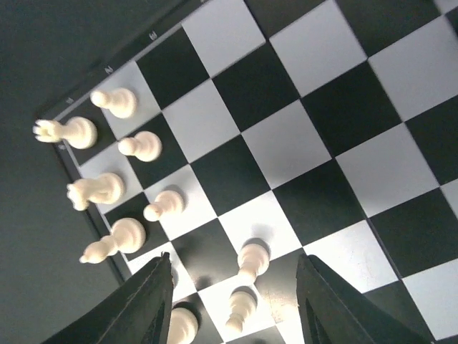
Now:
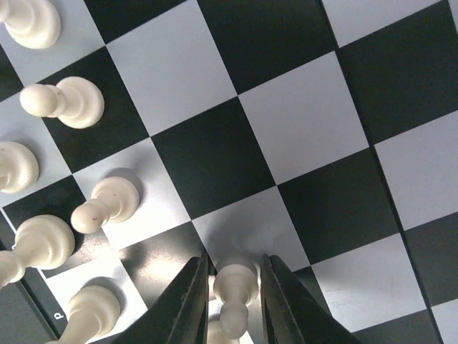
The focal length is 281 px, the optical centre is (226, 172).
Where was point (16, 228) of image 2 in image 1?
[111, 227]
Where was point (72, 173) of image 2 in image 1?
[143, 190]
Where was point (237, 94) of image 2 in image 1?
[240, 132]
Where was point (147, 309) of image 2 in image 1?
[192, 283]
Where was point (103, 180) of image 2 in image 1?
[161, 192]
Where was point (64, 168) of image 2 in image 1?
[139, 187]
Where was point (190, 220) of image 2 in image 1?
[217, 217]
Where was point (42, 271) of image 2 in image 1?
[125, 254]
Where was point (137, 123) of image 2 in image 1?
[181, 156]
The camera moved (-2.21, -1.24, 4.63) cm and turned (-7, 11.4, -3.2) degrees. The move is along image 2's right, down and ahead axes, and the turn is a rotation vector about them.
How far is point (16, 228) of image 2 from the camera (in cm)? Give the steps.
Match in image 1: (111, 227)
Lens distortion: small
Corrected for the turn = (111, 227) rotated by (7, -11.4, 3.2) degrees = (39, 187)
Disparity in y = 187 - 228 = -41 px
Pixels from centre = 187 - 172 = 15 px
Depth = (focal length · move down - pixels from centre · move ahead) / disparity = (281 · (-1.24) - 15 · 4.63) / (-41) = (-348.44 - 69.45) / (-41) = -417.89 / (-41) = 10.2 cm
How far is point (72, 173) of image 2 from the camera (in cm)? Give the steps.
Match in image 1: (143, 190)
Lens distortion: small
Corrected for the turn = (143, 190) rotated by (7, -11.4, 3.2) degrees = (77, 149)
Disparity in y = 149 - 173 = -24 px
Pixels from centre = 149 - 172 = -23 px
Depth = (focal length · move down - pixels from centre · move ahead) / disparity = (281 · (-1.24) - (-23) · 4.63) / (-24) = (-348.44 - (-106.49)) / (-24) = -241.95 / (-24) = 10.1 cm
